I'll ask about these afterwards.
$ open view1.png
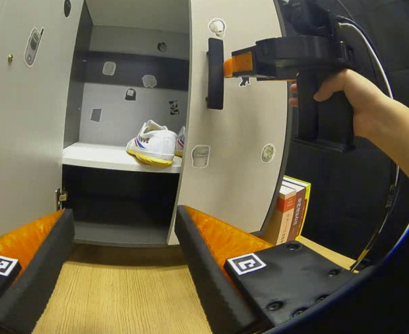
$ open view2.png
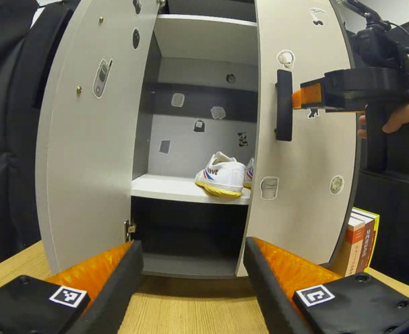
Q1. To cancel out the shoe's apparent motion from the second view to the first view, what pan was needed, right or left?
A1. left

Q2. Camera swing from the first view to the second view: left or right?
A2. left

